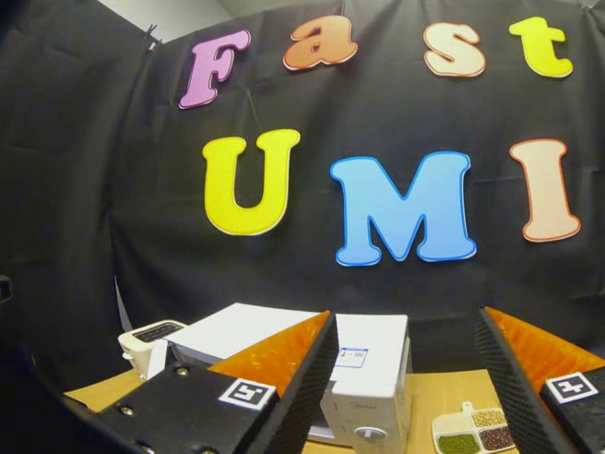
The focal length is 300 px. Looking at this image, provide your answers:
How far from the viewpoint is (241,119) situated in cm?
82.5

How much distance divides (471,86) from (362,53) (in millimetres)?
335

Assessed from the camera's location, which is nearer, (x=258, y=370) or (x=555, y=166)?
(x=258, y=370)

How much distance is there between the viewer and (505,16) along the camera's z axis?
54.3cm

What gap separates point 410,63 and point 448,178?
39.4cm

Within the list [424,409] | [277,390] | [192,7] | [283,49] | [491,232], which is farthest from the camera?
[192,7]

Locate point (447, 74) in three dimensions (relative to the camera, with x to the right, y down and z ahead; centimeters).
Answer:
(36.9, -47.3, 63.1)

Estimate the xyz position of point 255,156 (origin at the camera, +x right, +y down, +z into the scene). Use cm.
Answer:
(-14.2, -21.6, 80.9)

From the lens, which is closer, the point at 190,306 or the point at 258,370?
the point at 258,370

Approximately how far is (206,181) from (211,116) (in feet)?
0.760

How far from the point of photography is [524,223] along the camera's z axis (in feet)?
1.897

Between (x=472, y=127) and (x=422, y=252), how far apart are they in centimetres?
39.1

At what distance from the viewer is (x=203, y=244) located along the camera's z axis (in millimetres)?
872

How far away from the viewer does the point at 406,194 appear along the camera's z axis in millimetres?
689

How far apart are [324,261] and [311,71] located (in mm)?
602

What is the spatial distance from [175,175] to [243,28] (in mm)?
629

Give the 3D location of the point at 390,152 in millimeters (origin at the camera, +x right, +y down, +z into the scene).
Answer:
(216, -211, 695)

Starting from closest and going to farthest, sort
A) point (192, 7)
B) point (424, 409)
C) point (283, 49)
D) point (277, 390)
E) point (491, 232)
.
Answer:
point (277, 390)
point (424, 409)
point (491, 232)
point (283, 49)
point (192, 7)

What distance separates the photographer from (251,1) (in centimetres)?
173.5

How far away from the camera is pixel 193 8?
159.2 centimetres

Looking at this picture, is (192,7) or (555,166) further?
(192,7)

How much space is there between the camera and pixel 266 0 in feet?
5.660

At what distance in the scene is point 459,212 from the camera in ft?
2.113
